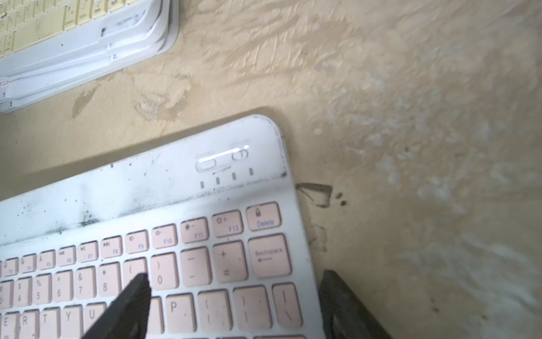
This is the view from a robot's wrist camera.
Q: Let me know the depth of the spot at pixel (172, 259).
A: 12.0 centimetres.
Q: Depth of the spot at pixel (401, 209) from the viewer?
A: 9.8 centimetres.
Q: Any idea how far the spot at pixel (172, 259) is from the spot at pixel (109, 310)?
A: 4.9 centimetres.
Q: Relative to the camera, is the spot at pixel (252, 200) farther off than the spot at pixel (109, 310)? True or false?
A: True.
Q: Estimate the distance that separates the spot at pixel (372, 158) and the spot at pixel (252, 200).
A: 4.9 centimetres.
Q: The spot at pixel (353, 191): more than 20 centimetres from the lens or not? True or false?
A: False.
